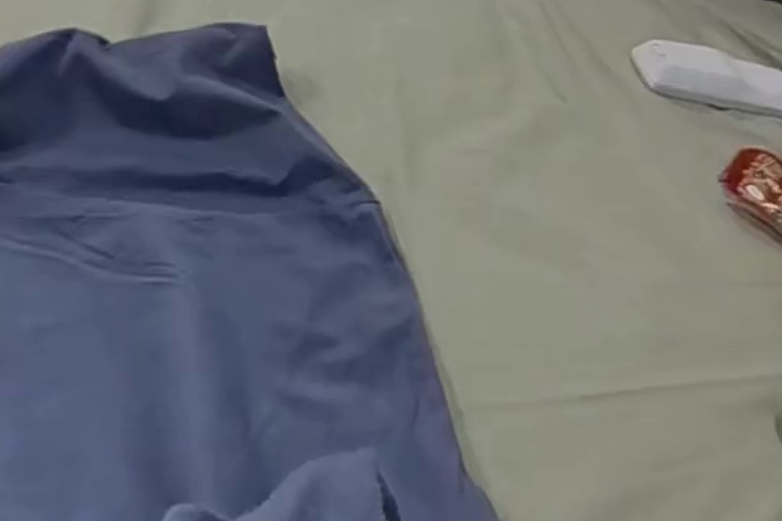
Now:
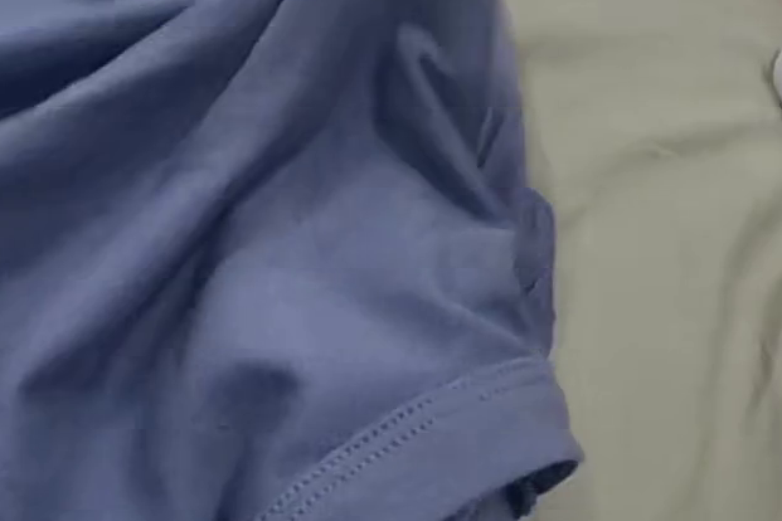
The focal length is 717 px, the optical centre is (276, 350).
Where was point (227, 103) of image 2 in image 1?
out of view
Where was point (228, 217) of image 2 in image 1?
out of view
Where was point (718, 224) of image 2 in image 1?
out of view
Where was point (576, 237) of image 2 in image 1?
out of view
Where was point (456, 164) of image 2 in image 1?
out of view
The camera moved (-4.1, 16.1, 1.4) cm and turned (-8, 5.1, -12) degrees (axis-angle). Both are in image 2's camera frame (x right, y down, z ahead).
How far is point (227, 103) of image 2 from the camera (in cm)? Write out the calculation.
Match in image 1: out of view, so can't triangulate
Depth ≈ 15.6 cm
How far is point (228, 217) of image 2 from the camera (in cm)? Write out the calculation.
Match in image 1: out of view, so can't triangulate
Depth ≈ 15.0 cm
